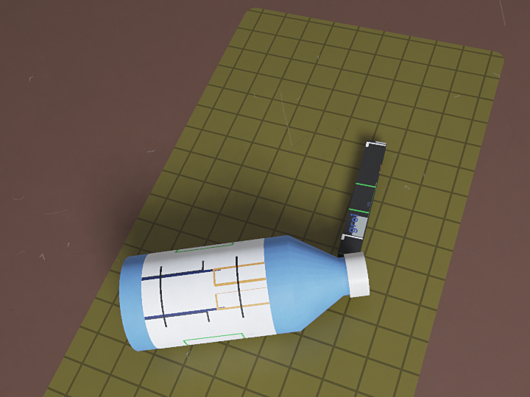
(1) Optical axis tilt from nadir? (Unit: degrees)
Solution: 30 deg
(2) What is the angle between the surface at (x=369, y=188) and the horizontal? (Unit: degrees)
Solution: 0 deg
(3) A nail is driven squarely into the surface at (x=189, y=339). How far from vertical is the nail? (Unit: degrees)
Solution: 83 deg
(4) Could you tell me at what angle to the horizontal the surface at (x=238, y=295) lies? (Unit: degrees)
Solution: 28 deg
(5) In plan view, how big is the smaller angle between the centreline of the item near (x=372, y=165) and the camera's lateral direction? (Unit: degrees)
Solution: 73 deg
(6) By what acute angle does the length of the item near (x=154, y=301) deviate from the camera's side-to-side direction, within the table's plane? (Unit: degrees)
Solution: 5 deg
